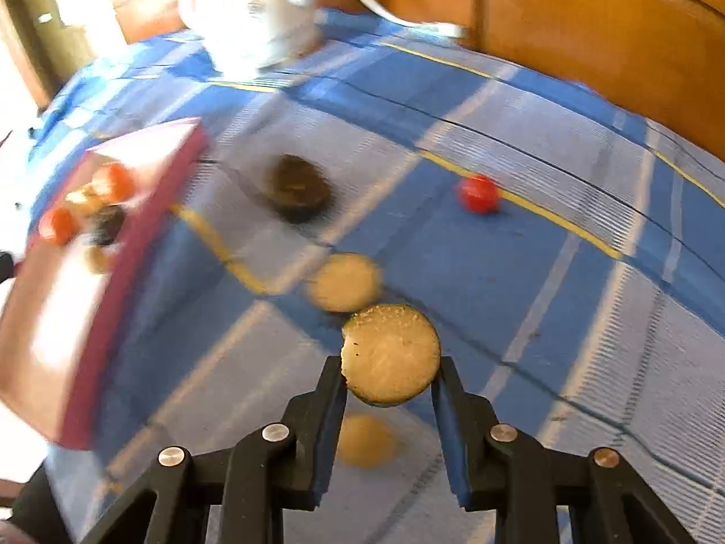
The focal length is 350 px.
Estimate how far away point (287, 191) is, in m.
0.21
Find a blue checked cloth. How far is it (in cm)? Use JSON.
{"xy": [594, 329], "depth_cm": 17.8}
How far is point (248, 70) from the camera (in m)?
0.36
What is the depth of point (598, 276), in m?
0.20
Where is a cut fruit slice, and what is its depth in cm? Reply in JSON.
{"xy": [392, 353], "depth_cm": 11.0}
